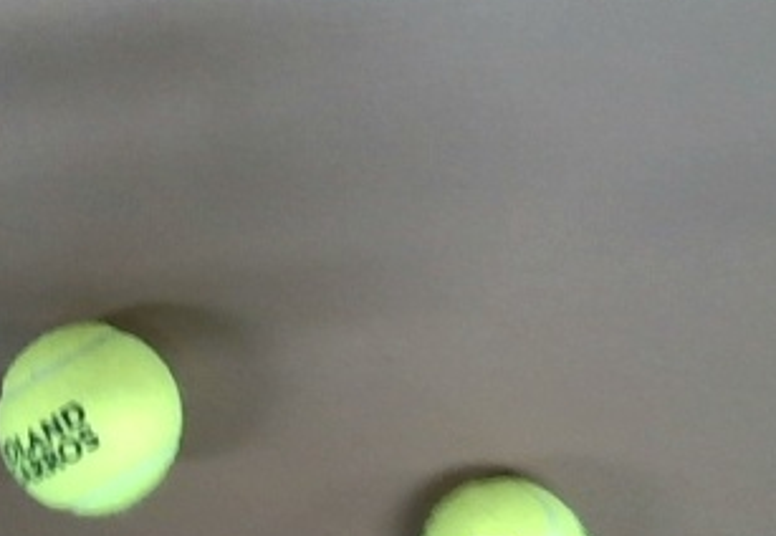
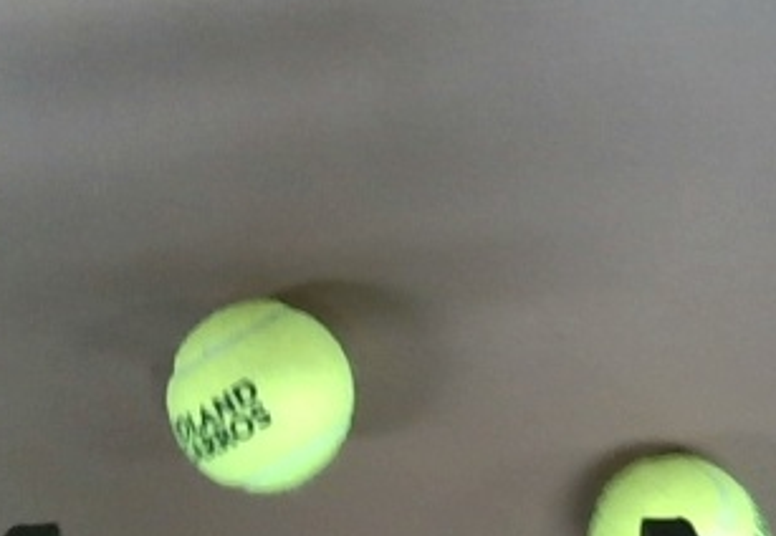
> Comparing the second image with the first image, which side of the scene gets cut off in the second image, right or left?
right
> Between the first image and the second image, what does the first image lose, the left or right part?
left
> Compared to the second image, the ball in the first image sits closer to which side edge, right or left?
left
